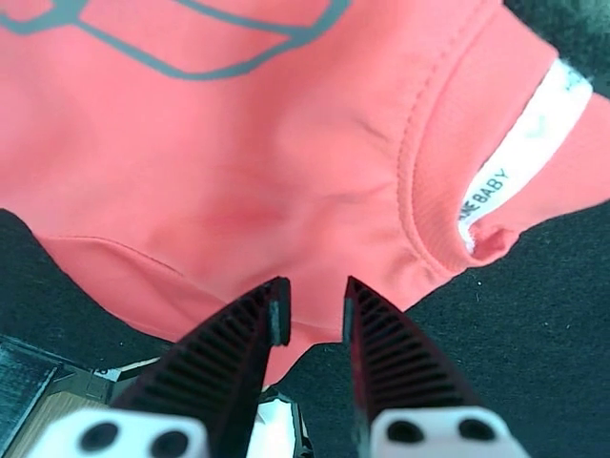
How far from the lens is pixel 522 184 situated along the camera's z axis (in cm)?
11.7

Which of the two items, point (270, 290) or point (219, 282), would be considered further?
point (219, 282)

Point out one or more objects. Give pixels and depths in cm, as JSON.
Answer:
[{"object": "white neck label", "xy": [518, 161], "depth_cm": 11.2}]

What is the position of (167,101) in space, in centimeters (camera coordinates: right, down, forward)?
(-4.1, -3.8, 13.5)

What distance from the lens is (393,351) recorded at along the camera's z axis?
98mm

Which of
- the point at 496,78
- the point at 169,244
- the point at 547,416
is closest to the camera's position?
the point at 496,78

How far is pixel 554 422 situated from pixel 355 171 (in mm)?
215

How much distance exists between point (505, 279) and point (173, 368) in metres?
0.143

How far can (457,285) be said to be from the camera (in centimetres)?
18.7

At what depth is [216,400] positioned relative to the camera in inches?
3.41

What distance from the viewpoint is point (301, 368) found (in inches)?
9.43

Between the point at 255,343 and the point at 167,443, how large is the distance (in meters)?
0.036

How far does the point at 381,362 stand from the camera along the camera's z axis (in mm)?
95

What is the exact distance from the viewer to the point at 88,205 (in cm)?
16.1

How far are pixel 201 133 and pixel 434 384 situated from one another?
0.100m

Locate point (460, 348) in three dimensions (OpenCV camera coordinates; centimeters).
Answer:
(7.8, 6.1, 21.2)

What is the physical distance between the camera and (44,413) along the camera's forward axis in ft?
0.880

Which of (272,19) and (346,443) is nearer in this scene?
(272,19)
